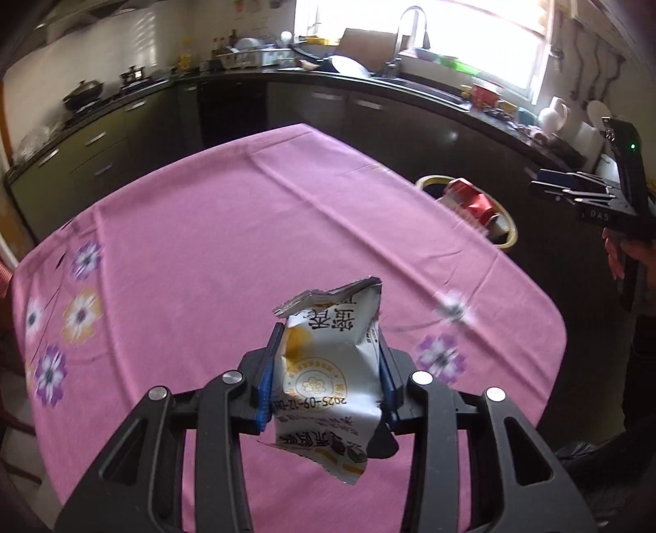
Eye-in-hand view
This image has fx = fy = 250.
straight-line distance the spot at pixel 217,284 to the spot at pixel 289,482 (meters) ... 0.179
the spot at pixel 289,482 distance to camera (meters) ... 0.122
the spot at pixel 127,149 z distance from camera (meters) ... 1.104
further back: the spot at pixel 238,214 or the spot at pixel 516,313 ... spot at pixel 238,214
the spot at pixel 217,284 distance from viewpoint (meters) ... 0.222
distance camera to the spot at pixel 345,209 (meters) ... 0.308
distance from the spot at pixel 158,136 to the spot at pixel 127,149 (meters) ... 0.245
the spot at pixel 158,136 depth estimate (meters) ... 1.262
